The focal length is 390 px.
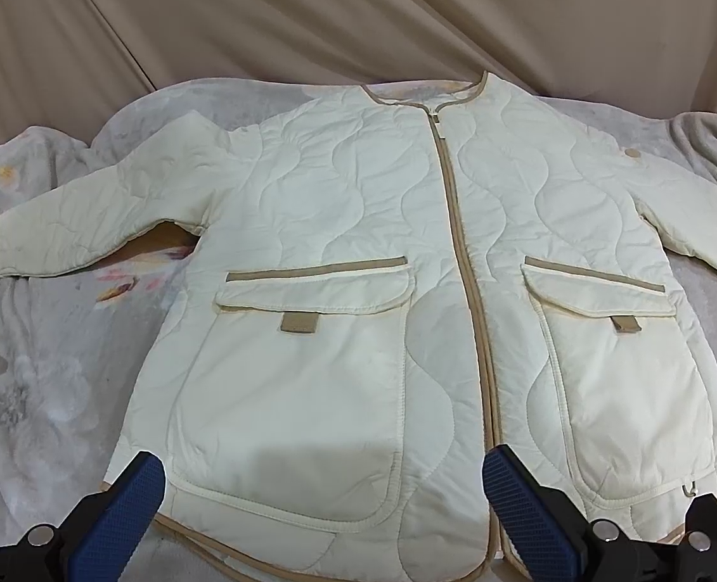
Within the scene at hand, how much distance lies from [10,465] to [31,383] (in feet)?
0.297

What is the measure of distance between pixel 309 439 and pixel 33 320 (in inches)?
14.09

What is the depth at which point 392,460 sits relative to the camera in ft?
0.698

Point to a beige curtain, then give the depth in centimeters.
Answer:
[322, 8], 43.4 centimeters

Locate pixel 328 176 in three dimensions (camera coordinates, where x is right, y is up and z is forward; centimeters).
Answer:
(-3.0, 12.1, 39.7)

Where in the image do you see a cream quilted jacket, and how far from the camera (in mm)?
[373, 280], 311 mm

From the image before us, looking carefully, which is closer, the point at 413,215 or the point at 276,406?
the point at 276,406

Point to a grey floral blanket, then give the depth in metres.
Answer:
(56,407), 0.254 metres

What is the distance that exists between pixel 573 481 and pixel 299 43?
23.78 inches

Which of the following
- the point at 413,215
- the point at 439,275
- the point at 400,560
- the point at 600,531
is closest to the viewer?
the point at 600,531

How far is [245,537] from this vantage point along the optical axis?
0.188 metres

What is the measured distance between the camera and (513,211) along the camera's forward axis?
36.7 centimetres

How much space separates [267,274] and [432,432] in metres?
0.183

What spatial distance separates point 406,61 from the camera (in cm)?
51.4

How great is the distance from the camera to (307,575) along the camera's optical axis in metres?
0.173

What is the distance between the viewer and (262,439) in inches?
8.69

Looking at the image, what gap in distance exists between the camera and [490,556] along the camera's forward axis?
174 millimetres

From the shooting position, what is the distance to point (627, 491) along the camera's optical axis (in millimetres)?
184

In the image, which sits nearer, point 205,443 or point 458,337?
point 205,443

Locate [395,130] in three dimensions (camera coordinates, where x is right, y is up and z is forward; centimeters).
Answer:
(4.7, 19.2, 43.6)
